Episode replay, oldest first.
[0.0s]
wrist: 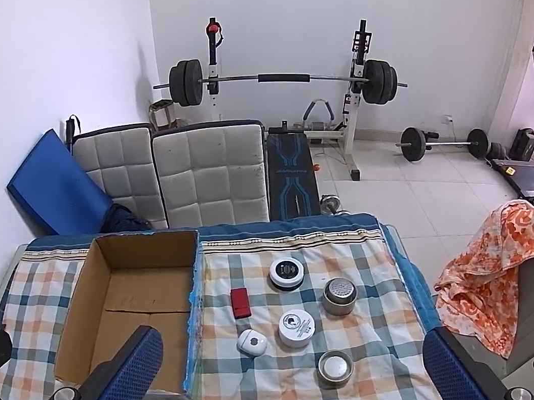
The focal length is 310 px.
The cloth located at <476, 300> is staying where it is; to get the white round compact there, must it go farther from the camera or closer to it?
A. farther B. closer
A. farther
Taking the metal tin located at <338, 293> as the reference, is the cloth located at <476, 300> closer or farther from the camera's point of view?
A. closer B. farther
B. farther
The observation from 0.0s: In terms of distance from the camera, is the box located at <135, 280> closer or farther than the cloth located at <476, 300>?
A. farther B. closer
B. closer
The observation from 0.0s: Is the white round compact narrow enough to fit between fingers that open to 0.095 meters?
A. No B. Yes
B. Yes
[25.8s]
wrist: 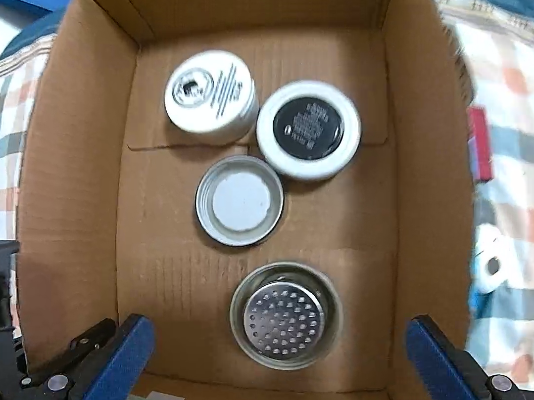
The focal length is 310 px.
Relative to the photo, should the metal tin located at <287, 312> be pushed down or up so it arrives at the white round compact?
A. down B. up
B. up
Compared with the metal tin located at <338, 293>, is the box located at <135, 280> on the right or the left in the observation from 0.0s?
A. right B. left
B. left
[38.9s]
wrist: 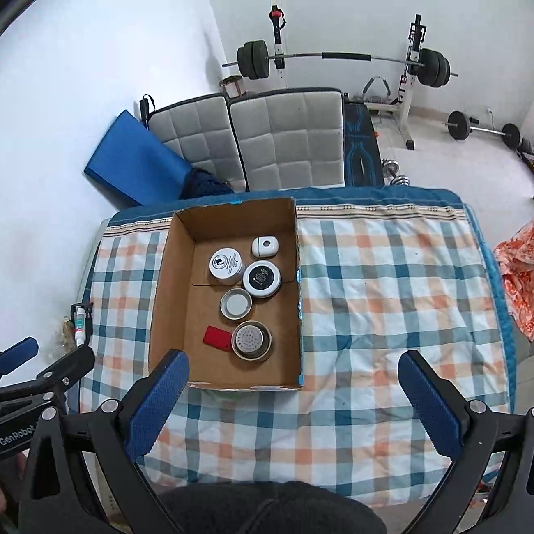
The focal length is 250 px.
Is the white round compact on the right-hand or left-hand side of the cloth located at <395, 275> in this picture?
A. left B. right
A. left
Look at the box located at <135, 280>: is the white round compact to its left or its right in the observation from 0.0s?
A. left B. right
B. right
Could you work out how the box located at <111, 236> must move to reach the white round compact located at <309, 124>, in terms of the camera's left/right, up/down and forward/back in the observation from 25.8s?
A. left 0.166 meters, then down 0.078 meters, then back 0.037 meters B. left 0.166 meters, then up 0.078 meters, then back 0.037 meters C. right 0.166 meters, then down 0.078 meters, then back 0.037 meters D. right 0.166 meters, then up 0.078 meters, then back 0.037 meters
D. right 0.166 meters, then up 0.078 meters, then back 0.037 meters
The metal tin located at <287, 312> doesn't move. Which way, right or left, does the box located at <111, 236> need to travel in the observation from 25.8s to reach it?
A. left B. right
B. right
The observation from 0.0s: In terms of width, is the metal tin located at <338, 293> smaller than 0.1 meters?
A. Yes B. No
A. Yes
